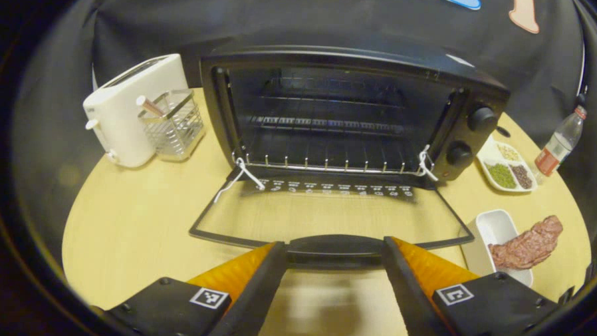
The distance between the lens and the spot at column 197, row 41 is 0.433 meters.
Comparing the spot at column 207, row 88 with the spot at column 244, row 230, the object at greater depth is the spot at column 244, row 230.
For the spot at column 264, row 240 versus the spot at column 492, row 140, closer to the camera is the spot at column 264, row 240.
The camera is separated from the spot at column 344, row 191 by 0.280 meters.
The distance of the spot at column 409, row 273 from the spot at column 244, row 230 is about 0.197 meters.
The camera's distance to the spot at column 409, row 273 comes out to 0.091 meters.
